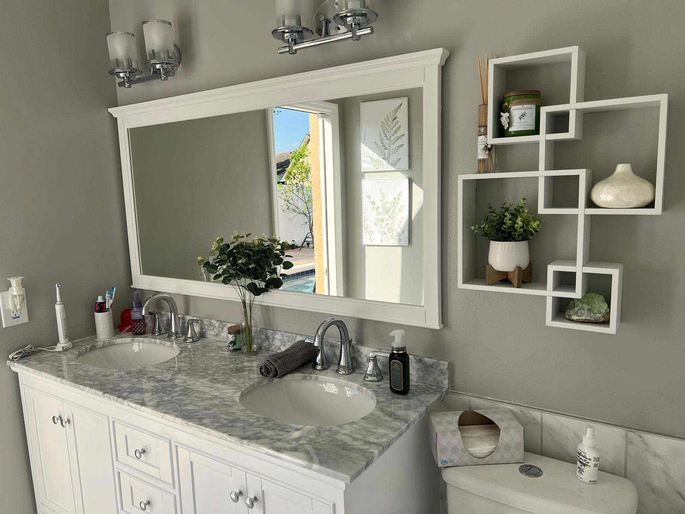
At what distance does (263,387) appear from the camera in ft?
5.45

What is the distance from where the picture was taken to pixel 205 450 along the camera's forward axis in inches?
56.1

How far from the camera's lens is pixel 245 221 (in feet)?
6.39

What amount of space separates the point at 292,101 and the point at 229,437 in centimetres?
112

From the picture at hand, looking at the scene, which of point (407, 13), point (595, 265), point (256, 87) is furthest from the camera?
point (256, 87)

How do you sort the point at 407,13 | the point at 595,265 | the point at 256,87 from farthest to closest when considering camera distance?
the point at 256,87 > the point at 407,13 > the point at 595,265

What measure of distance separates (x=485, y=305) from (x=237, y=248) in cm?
89

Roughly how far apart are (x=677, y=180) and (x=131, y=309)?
84.5 inches

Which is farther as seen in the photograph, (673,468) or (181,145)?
(181,145)

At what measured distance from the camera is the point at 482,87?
54.1 inches

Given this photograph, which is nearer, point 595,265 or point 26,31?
point 595,265

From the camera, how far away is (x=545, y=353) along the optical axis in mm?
1428

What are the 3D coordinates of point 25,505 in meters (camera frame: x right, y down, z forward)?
(-1.33, 1.04, 2.10)

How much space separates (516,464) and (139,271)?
1.82 m

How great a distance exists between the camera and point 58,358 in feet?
6.60

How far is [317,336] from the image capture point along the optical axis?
1.67 meters

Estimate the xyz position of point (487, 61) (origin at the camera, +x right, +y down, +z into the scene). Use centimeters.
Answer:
(39, -52, 133)

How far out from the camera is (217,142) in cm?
197

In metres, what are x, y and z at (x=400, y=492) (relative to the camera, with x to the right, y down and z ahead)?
(0.16, 0.67, 1.42)

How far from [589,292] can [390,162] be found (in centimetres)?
68

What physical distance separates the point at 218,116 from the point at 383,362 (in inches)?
44.7

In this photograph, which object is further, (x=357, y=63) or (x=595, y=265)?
(x=357, y=63)

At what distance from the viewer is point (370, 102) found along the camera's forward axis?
1.58m
